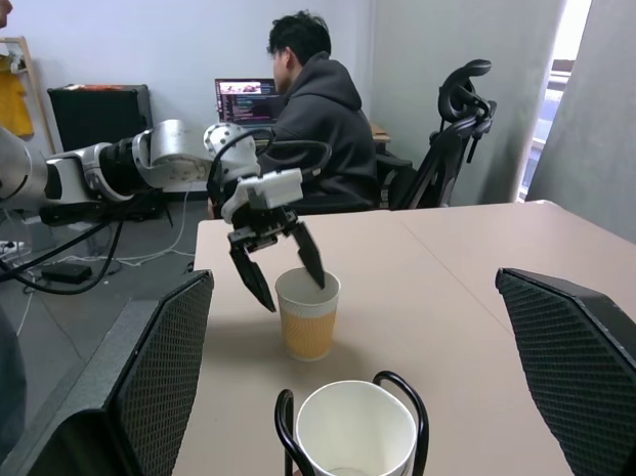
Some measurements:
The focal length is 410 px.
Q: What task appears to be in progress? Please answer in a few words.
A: Handling cups on a table.
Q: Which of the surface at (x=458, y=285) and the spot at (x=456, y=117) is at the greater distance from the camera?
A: Measured from the camera, the farther of the surface at (x=458, y=285) and the spot at (x=456, y=117) is the spot at (x=456, y=117).
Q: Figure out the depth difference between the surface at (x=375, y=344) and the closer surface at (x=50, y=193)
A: Measured from the camera, the surface at (x=375, y=344) sits behind the surface at (x=50, y=193) by 78 millimetres.
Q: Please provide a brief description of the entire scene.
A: A robotic arm with a dark two-fingered gripper reaches toward a paper cup with a tan band on a light-coloured table, while a white cup-shaped object with black curved pieces at its sides stands in the foreground between two dark, textured gripper fingers. In the background, a person in a dark hooded top sits facing away, near a computer screen. A black chair with a headrest stands to the right of the person, and cables run across the grey floor on the left.
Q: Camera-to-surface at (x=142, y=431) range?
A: Looking through the camera, the surface at (x=142, y=431) is about 64 millimetres away.
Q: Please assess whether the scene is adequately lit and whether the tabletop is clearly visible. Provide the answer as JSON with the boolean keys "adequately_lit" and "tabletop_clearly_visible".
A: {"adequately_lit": true, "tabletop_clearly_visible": true}
